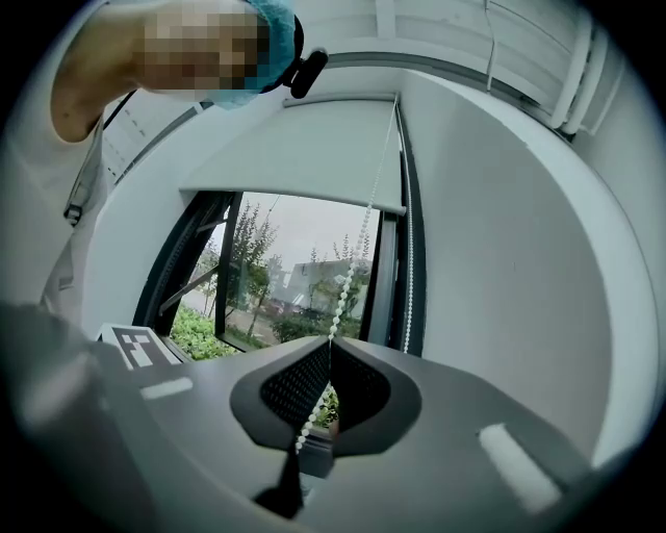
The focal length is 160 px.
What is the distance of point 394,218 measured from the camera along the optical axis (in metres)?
0.340

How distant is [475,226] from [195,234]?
0.762m

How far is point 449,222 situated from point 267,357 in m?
0.244

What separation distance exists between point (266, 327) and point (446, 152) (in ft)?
2.412

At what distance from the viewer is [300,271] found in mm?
572

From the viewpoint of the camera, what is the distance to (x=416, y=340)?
0.667 ft

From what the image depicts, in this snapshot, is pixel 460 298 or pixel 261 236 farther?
pixel 261 236

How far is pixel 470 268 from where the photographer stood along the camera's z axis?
0.412 feet

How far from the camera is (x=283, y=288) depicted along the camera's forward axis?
57.7cm

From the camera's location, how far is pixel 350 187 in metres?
0.348

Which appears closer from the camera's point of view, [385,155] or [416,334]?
[416,334]

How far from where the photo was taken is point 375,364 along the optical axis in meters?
0.068

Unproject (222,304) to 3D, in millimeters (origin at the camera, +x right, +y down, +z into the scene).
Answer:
(-498, 185, 604)

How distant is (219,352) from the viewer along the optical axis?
0.703 m

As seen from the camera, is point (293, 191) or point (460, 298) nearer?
point (460, 298)

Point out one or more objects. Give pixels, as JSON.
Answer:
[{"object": "roller blind", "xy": [303, 157]}]

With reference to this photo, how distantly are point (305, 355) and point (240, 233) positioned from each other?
2.227 ft

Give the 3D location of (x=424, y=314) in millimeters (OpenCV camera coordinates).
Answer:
(140, 80, 217)
